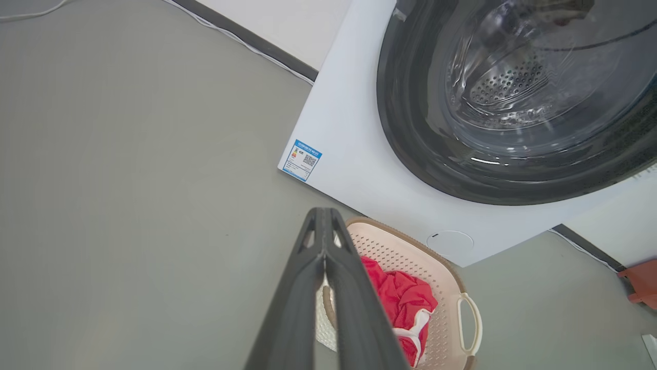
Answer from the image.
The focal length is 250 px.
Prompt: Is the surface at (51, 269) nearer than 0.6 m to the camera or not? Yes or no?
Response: yes

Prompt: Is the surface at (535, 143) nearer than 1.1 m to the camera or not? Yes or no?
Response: yes

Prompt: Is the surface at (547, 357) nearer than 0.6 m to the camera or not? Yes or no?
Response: no

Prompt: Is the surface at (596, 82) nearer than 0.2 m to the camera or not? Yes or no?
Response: no

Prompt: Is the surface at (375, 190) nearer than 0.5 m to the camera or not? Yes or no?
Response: no

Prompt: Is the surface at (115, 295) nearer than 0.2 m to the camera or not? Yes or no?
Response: no

